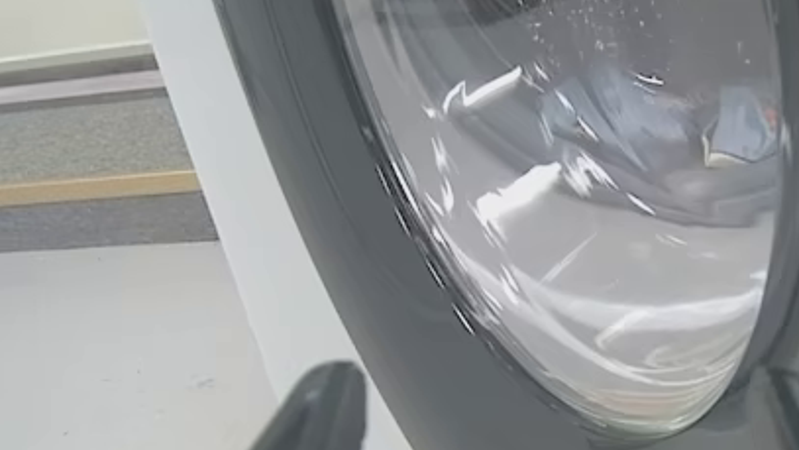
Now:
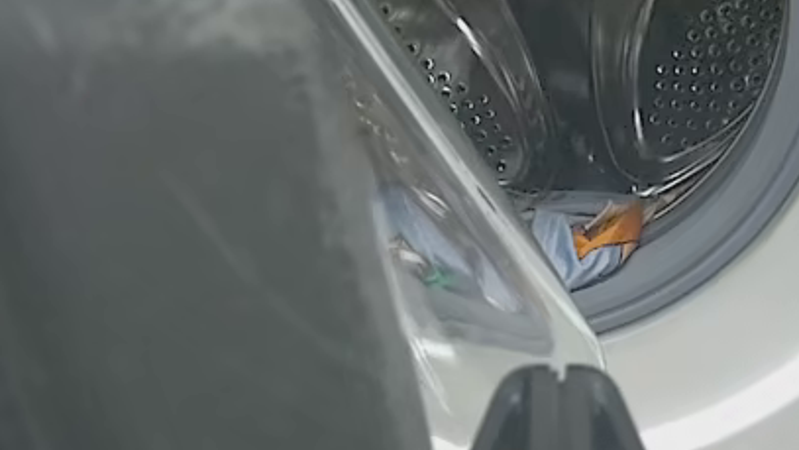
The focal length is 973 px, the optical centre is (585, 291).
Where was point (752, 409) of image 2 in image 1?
out of view
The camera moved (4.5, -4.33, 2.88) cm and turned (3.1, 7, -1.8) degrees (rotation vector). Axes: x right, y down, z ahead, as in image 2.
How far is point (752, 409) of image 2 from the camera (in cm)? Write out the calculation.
In image 1: out of view, so can't triangulate
Estimated depth ≈ 53.4 cm
